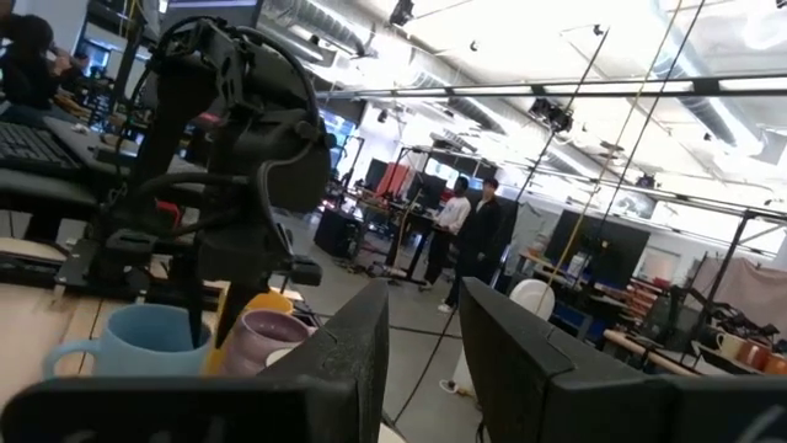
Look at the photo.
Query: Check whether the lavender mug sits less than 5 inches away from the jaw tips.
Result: No.
